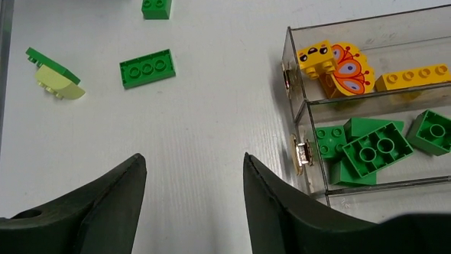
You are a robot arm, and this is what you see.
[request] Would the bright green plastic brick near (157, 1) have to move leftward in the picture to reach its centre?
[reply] no
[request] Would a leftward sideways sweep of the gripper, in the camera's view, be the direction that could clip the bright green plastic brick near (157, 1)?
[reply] yes
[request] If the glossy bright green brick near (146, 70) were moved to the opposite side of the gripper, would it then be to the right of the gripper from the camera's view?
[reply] yes
